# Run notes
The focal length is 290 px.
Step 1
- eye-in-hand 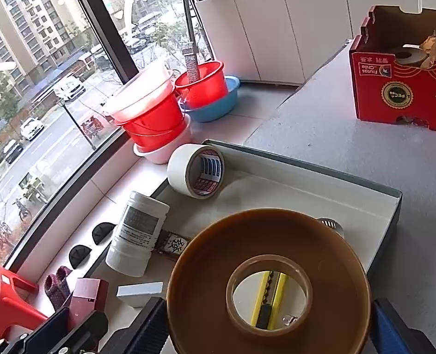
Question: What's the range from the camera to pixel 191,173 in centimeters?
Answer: Approximately 27.8 cm

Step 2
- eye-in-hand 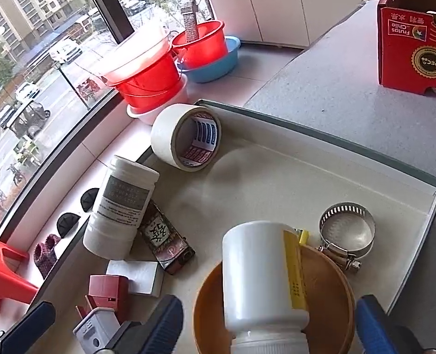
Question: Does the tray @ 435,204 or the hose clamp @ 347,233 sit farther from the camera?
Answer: The hose clamp

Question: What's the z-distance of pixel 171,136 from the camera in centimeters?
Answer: Approximately 20.3 cm

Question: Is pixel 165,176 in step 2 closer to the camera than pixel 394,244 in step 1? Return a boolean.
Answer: False

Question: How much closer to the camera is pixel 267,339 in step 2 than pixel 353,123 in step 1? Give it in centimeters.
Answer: 20.5 cm

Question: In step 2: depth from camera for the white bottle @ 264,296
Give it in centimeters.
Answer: Approximately 9.9 cm

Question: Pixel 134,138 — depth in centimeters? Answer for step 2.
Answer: Approximately 135.8 cm

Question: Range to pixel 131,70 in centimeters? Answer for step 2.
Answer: Approximately 110.0 cm

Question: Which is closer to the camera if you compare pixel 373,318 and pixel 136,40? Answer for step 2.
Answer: Pixel 373,318

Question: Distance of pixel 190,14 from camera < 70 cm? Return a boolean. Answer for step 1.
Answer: False

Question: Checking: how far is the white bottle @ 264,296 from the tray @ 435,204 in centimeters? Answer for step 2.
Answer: Approximately 10.4 cm

